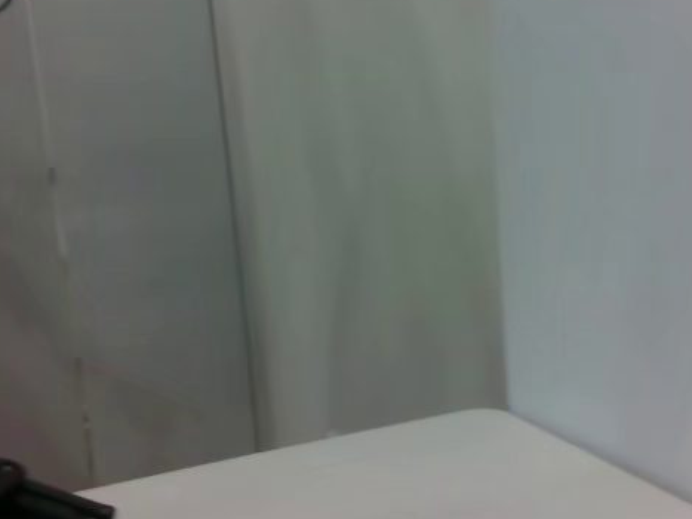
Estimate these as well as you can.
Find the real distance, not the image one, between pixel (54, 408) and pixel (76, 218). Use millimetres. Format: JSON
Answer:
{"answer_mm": 342}
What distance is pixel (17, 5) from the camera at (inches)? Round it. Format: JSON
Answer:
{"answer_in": 61}
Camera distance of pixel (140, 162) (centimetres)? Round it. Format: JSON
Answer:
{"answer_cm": 162}
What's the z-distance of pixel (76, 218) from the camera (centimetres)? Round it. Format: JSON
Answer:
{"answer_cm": 160}
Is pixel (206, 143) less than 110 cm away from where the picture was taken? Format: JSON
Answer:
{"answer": false}
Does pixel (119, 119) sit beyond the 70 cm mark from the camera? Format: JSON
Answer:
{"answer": true}
